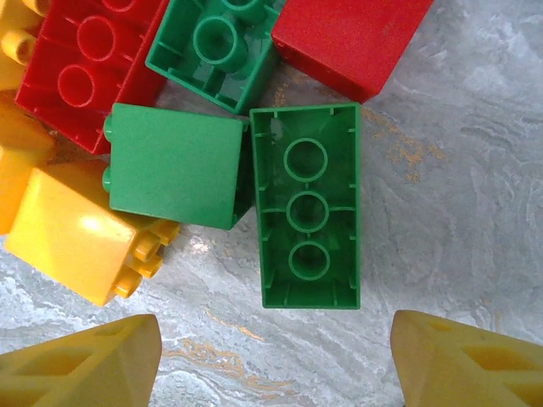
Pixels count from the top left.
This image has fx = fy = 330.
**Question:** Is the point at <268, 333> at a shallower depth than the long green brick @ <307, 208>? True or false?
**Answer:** False

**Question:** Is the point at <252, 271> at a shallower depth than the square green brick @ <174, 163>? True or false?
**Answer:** False

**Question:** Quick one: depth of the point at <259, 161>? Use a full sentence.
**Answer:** In this image, the depth of the point at <259, 161> is roughly 10.1 centimetres.

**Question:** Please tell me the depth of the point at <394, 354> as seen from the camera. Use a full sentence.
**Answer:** The depth of the point at <394, 354> is 9.3 centimetres.

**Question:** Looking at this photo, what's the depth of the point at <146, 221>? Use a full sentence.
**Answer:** The point at <146, 221> has a depth from the camera of 10.7 centimetres.

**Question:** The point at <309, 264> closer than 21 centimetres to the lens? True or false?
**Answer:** True

